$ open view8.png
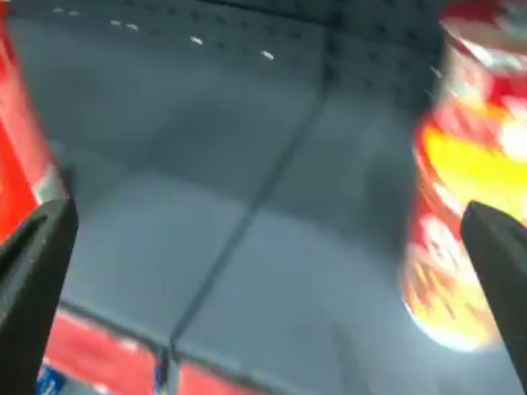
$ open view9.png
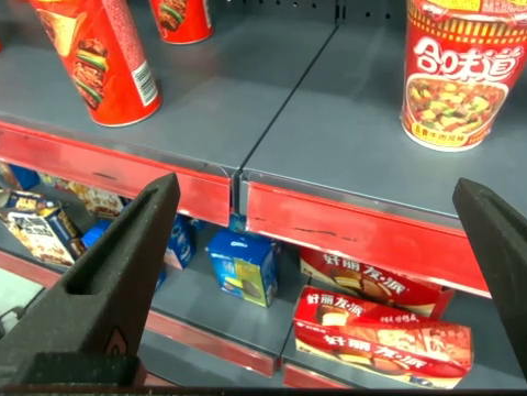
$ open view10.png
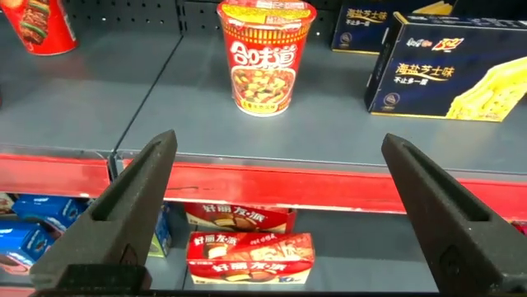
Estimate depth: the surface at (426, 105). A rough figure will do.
The camera is 32 centimetres from the surface at (426, 105).
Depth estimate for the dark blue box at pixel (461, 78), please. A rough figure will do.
It's 30 centimetres away.
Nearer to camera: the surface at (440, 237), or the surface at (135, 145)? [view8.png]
the surface at (440, 237)
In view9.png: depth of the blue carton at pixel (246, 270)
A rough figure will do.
The camera is 62 centimetres from the blue carton at pixel (246, 270).
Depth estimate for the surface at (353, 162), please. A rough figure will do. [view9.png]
About 28 centimetres from the camera.
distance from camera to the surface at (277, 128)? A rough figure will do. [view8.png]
It's about 44 centimetres away.
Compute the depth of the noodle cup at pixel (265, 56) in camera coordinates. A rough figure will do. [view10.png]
About 26 centimetres.
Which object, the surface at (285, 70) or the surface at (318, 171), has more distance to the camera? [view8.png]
the surface at (285, 70)
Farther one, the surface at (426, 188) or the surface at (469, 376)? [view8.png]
Farther: the surface at (469, 376)
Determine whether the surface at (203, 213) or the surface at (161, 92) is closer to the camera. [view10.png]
The closer one is the surface at (161, 92).
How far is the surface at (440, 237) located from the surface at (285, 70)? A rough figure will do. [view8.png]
Roughly 31 centimetres in a straight line.
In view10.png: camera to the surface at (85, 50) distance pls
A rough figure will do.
I'd estimate 42 centimetres.
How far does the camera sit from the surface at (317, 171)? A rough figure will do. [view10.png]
That's 27 centimetres.
